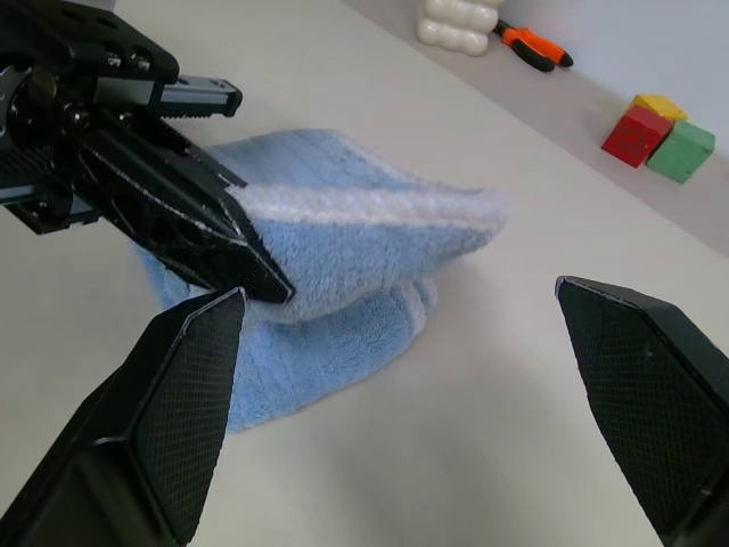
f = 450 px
**Question:** Check: the towel at <343, 245> nearer than 8 in to camera?
**Answer:** Yes

**Question:** Depth reading at the spot at pixel <185, 348>, in inches? A rough figure will do.
**Answer:** 3

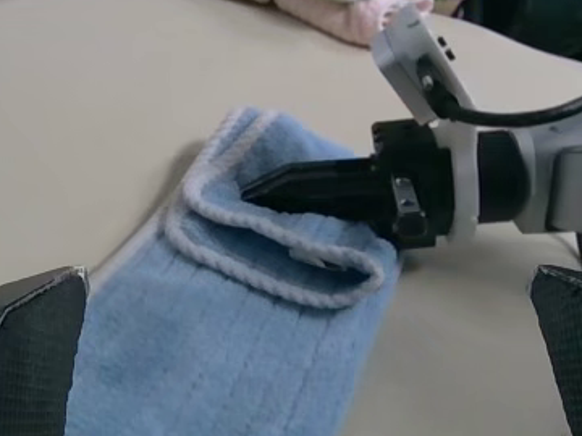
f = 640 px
**Question:** Check: the pale hem at <267, 249> nearer than 5 in to camera?
**Answer:** No

**Question:** Depth reading at the spot at pixel <372, 352>, in inches? A rough figure will do.
**Answer:** 11

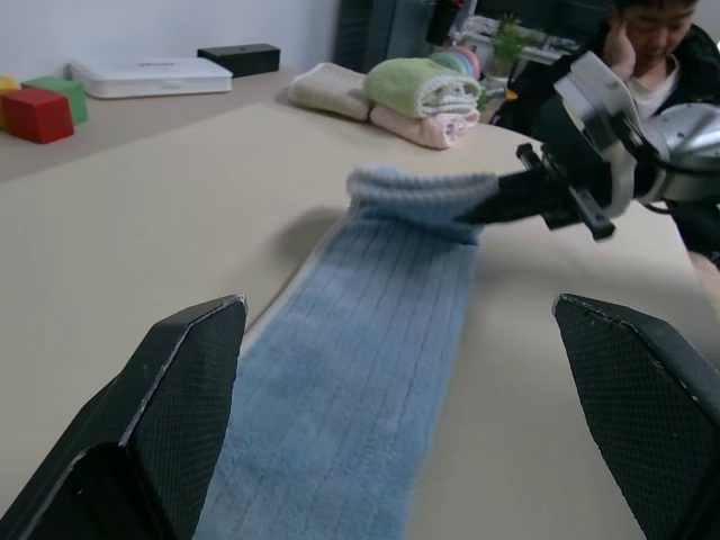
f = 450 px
**Question:** Check: the person at <663, 33> nearer than 92 in to camera?
**Answer:** Yes

**Question:** Depth reading at the spot at pixel <341, 358>, in inches? A rough figure will do.
**Answer:** 10

